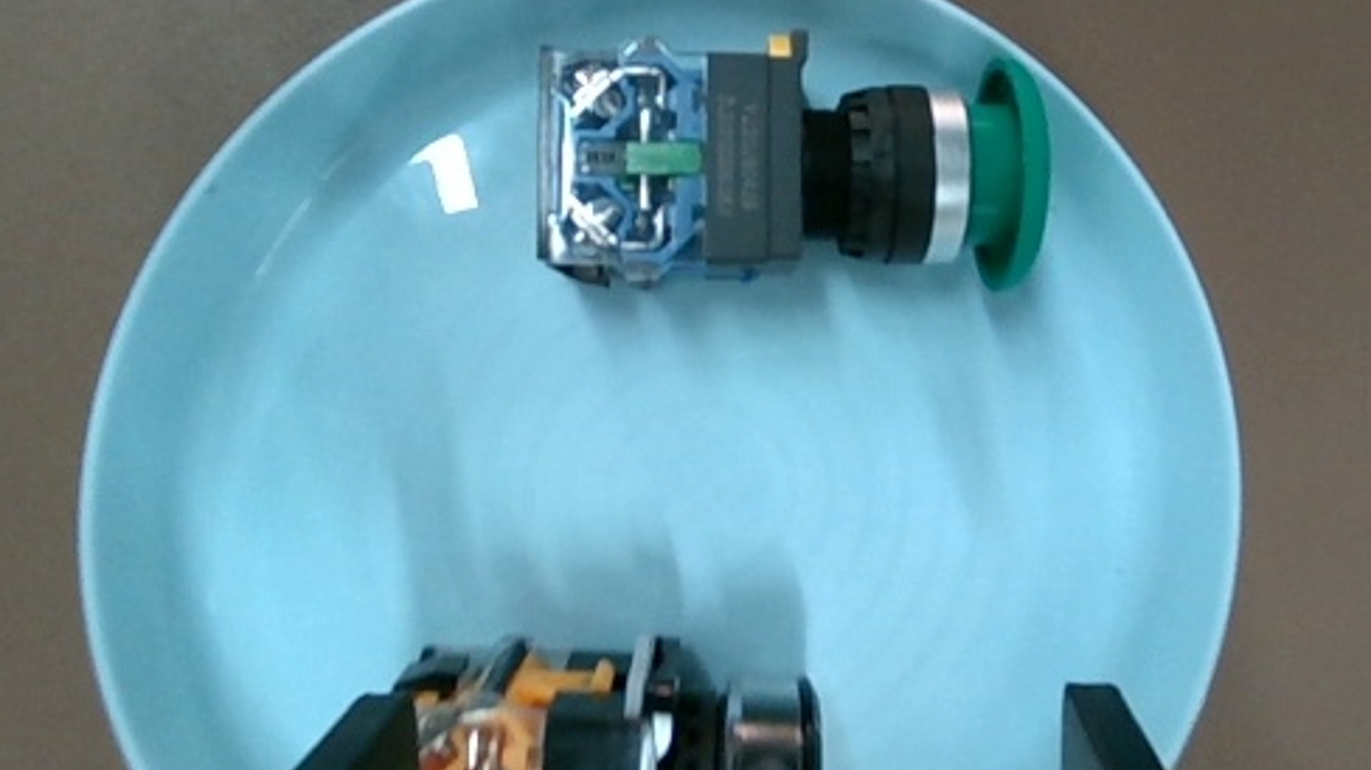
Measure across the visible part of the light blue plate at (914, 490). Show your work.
Real size: about 18.3 cm
Edges: (88, 448), (1234, 448)
Apparent size = 1234 - 88 = 1146 px
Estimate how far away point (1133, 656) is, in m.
0.197
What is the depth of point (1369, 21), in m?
0.217
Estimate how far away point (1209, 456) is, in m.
0.191
